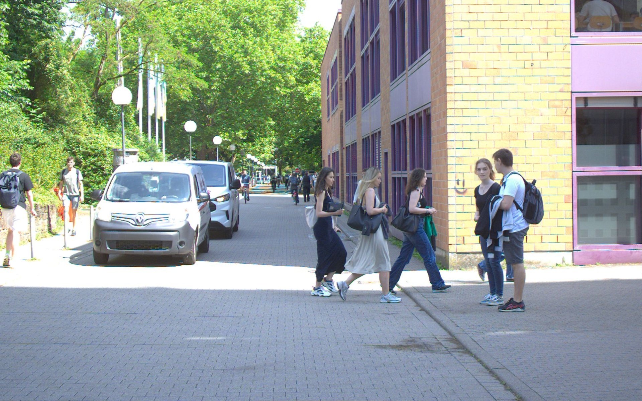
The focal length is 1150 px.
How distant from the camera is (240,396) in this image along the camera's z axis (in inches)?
314

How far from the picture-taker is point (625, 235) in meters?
18.5

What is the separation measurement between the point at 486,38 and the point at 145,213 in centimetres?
631

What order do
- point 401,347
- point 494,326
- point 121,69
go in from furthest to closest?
point 121,69
point 494,326
point 401,347

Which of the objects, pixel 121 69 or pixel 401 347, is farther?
pixel 121 69

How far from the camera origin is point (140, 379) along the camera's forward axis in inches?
337

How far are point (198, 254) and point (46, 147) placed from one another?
11.7m

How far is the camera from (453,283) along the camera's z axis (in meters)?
14.9

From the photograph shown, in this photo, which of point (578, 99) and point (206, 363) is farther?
point (578, 99)

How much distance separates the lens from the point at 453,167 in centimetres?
1855

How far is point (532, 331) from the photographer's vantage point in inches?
441

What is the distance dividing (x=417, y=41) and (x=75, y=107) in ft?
94.3

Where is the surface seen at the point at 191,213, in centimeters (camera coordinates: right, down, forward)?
(-217, 29, 1949)

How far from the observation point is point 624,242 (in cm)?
1851

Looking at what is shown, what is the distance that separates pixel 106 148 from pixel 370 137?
15395 millimetres

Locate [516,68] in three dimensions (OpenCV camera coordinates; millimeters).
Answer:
(3133, -2013, 18141)

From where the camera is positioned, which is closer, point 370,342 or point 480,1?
point 370,342

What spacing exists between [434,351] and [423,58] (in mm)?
14258

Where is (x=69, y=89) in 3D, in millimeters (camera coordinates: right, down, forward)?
(-11000, -4689, 50475)

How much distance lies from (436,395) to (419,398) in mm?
203

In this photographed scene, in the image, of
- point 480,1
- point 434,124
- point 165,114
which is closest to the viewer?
point 480,1

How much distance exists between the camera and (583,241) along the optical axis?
1822 centimetres

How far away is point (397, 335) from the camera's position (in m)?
11.3
